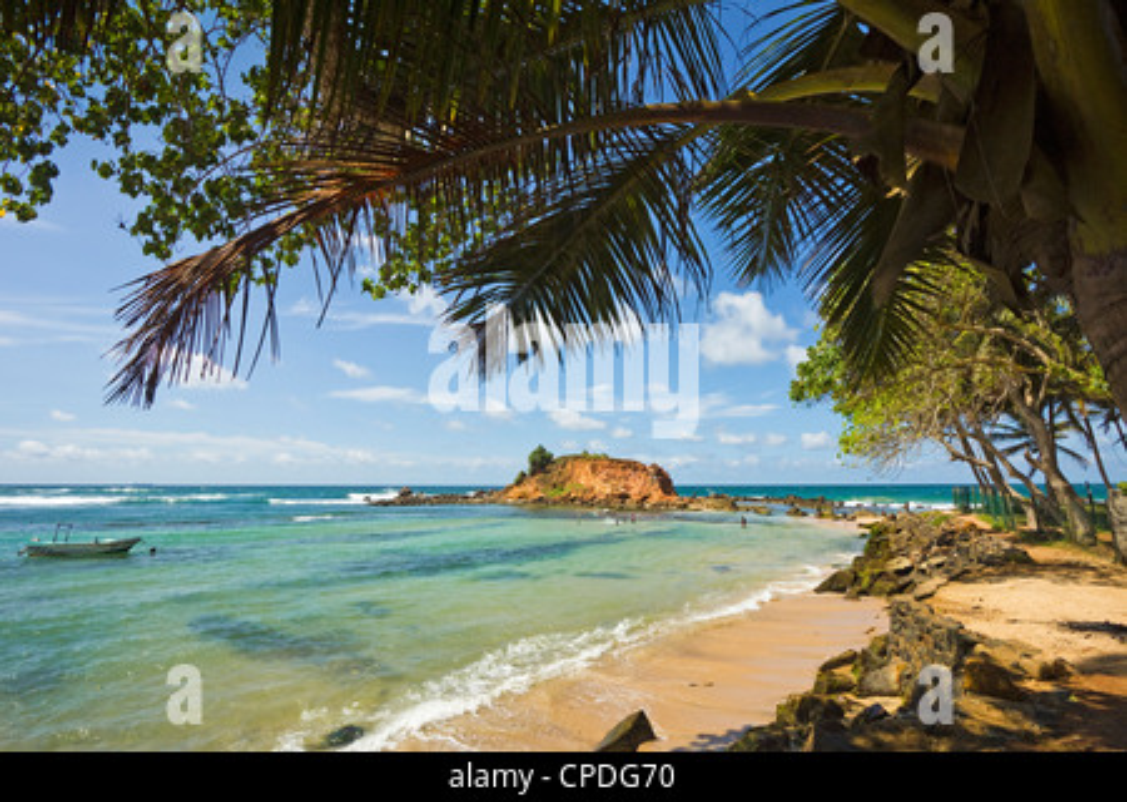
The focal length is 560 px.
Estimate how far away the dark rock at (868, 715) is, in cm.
434.0
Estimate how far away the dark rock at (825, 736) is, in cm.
355.9
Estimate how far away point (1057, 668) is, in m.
5.035
